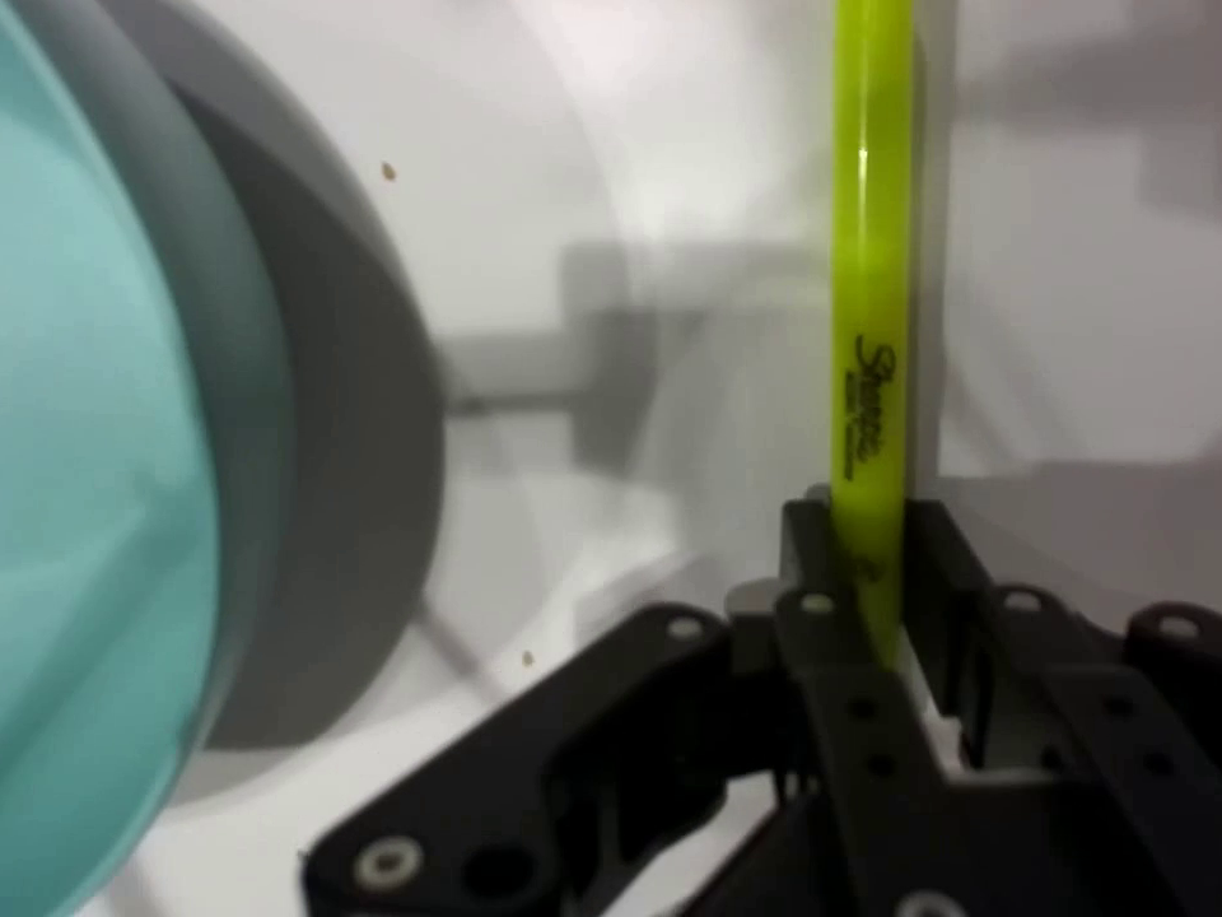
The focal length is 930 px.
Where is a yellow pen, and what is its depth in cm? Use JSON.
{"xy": [873, 255], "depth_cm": 14.7}
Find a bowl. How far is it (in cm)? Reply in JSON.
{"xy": [23, 382], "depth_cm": 17.2}
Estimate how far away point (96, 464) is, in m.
0.176
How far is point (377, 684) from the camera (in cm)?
19.8
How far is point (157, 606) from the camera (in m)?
0.177
